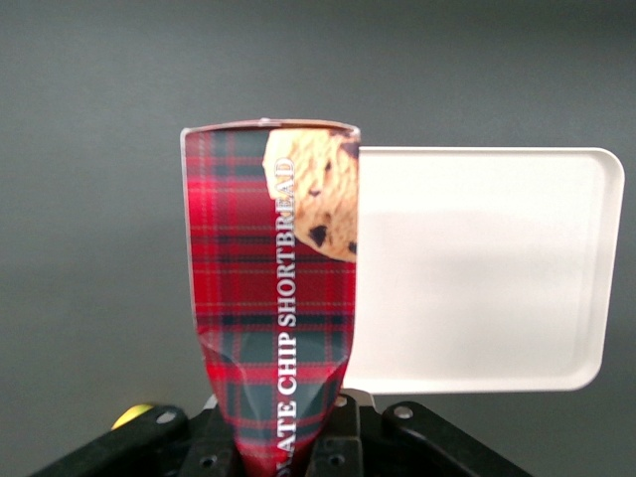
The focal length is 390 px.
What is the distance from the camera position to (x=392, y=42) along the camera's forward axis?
378 mm

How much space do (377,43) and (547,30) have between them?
0.169 meters

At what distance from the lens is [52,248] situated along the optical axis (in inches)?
15.81

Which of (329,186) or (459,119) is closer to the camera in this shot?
(329,186)

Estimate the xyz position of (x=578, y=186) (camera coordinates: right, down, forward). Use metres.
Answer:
(0.272, -0.061, 0.404)

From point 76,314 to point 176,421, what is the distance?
1.248ft

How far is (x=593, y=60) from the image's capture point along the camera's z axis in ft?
1.261

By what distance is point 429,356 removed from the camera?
430 millimetres

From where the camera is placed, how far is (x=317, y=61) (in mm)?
379

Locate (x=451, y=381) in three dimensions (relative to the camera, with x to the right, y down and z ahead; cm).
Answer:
(14.8, 15.6, 43.6)

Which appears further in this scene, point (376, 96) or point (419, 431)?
point (376, 96)

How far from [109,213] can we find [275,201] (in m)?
0.376

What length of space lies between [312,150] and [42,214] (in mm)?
423

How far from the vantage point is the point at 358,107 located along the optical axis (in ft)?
1.270

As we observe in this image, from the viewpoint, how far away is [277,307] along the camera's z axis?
89 mm

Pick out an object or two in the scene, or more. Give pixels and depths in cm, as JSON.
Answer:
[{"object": "red cookie box", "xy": [273, 288], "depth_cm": 8.8}]

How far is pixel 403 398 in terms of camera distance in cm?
43.7

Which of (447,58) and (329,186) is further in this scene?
(447,58)
